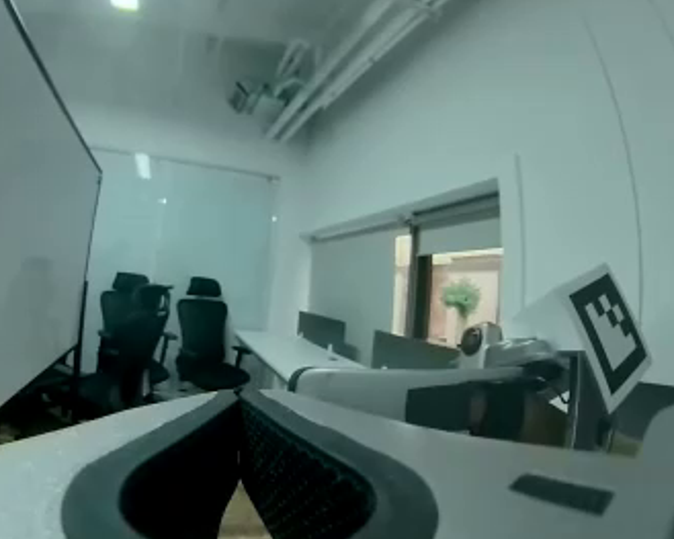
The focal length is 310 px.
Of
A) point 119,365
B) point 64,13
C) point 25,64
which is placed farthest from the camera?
point 64,13

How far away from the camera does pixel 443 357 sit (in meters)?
1.552

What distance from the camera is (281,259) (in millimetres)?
3171

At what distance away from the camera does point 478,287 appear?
6.078 feet

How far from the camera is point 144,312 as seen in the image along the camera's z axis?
1.479m

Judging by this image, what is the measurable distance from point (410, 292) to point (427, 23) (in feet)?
6.055

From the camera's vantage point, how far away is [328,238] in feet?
10.196

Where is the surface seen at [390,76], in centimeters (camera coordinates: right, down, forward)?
(48.8, -144.6, 222.7)

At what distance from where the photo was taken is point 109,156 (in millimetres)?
2243

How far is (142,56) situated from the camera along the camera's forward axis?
235.2 centimetres

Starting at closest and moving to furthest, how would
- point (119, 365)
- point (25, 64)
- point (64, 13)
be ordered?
point (25, 64)
point (119, 365)
point (64, 13)

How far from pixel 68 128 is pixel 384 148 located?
204.7 cm

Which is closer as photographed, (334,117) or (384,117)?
(384,117)

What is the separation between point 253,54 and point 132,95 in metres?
1.380

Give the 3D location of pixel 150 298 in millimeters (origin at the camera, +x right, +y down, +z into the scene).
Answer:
(-1037, 188, 1549)

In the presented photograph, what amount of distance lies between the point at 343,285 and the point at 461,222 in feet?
4.036

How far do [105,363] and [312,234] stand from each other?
87.43 inches

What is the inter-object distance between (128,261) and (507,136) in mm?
2902

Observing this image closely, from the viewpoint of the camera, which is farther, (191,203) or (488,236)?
(191,203)

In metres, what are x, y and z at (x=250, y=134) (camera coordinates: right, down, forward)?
(-0.848, -1.441, 3.021)

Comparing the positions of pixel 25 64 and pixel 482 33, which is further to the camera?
pixel 482 33

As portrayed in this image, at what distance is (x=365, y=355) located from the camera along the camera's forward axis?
2.493 meters

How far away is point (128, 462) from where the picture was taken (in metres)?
0.057
